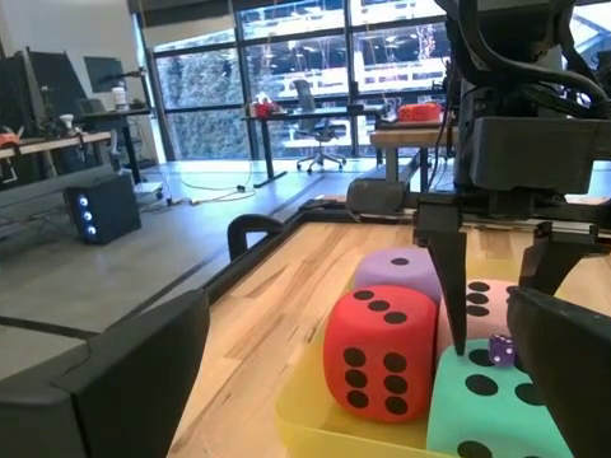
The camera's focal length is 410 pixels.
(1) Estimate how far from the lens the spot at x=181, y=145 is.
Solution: I'd estimate 5.6 m.
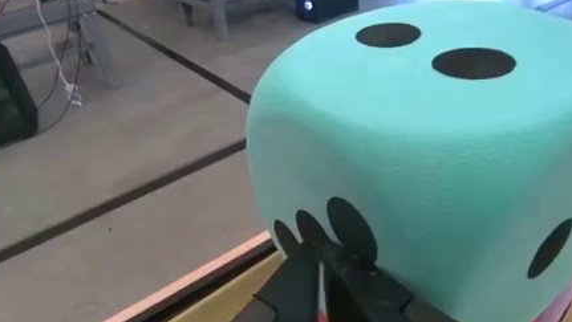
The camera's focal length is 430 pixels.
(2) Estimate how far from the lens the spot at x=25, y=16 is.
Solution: I'd estimate 2.4 m.
